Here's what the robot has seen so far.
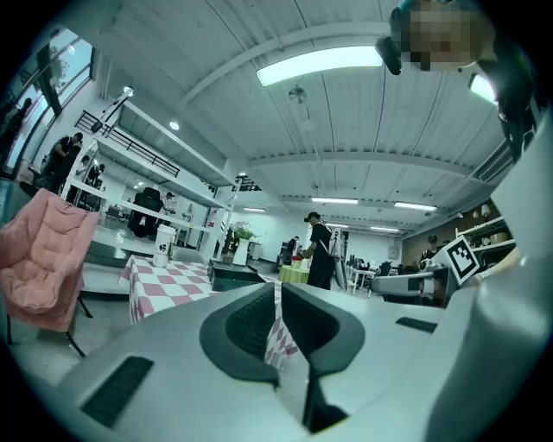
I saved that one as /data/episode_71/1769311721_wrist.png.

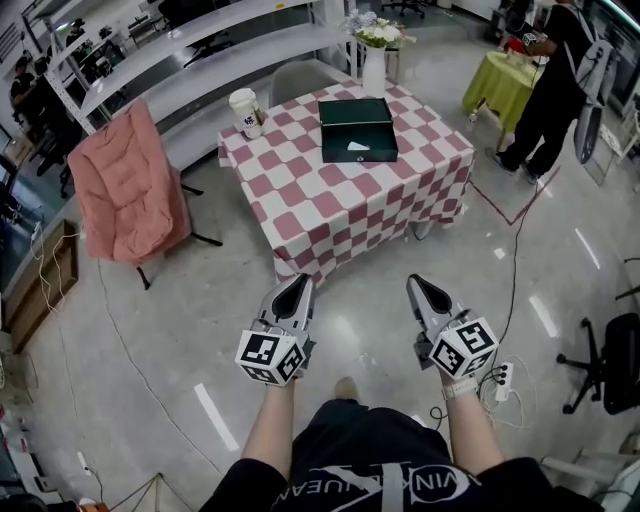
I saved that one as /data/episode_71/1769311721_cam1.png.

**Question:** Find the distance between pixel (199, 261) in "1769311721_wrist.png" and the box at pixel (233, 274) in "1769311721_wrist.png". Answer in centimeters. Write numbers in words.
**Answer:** Sixty centimetres

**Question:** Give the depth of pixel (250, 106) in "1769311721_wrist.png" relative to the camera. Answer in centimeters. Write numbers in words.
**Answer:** One hundred sixty-one centimetres

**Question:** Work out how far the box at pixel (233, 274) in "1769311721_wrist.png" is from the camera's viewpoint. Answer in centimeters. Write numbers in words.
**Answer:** Sixty-one centimetres

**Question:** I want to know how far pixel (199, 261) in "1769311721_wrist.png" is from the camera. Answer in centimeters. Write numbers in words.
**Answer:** One hundred centimetres

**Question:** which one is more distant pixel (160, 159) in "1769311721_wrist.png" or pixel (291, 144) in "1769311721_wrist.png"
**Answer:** Pixel (160, 159) in "1769311721_wrist.png"

